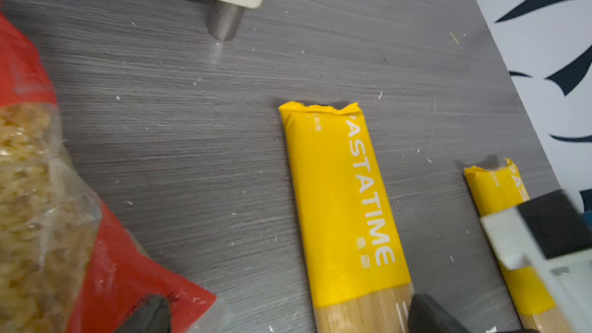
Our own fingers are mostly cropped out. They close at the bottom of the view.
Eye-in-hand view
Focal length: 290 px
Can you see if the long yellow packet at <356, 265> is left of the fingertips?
no
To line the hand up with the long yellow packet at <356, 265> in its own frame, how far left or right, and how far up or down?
right 2 in; down 3 in
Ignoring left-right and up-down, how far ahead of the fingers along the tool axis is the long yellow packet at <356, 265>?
around 4 in
